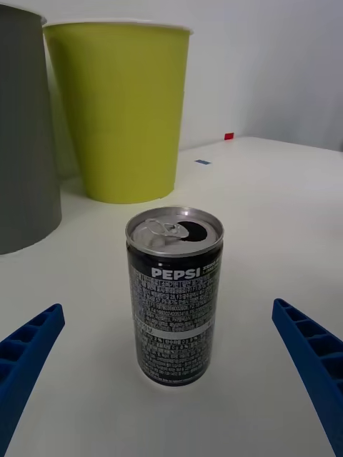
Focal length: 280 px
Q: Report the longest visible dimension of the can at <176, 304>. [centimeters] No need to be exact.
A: 11 centimetres
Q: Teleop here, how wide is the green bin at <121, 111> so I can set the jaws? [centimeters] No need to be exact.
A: 17 centimetres
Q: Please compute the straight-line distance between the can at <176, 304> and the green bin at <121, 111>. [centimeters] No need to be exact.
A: 30 centimetres
